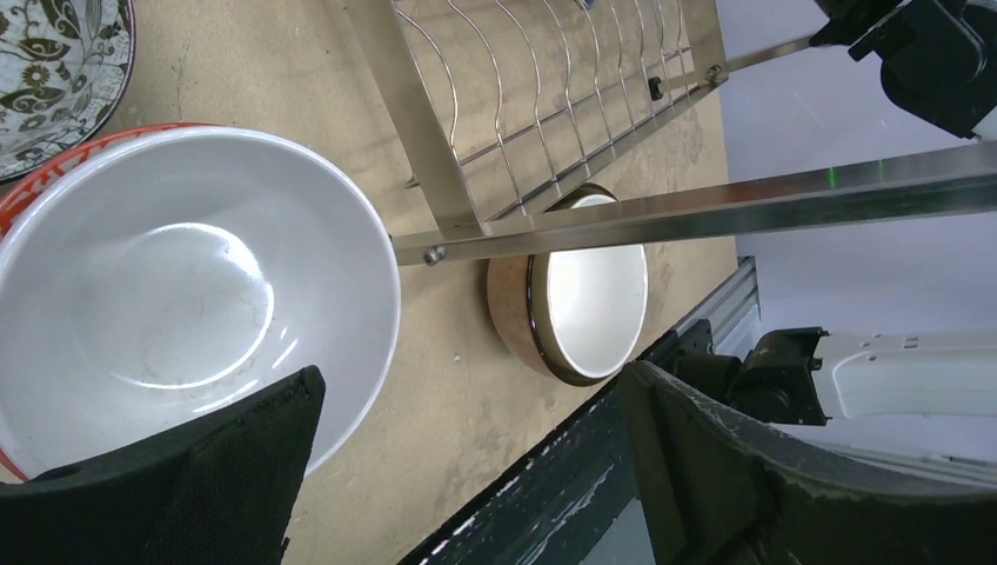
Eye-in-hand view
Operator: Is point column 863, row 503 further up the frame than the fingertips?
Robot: No.
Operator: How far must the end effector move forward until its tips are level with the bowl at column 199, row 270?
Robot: 3.9 centimetres along the approach axis.
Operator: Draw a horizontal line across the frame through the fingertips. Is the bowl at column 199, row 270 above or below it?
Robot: In the frame, the bowl at column 199, row 270 is above the fingertips.
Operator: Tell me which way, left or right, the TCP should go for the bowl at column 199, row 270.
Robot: left
